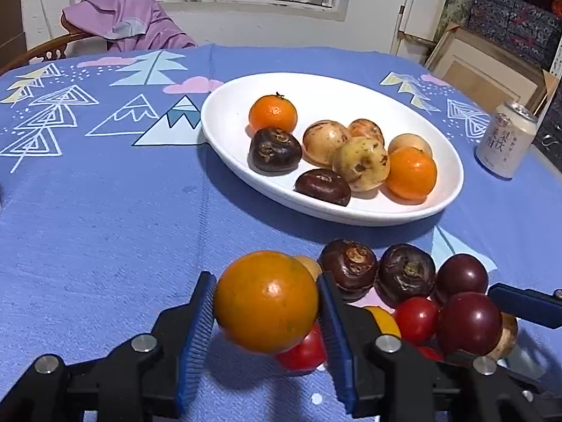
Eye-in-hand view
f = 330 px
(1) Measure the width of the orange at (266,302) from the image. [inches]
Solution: 1.4 in
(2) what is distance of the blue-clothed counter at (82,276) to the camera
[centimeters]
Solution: 18.5 cm
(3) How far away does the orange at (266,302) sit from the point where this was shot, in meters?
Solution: 0.101 m
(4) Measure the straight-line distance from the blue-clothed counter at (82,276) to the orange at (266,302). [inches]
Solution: 5.7 in
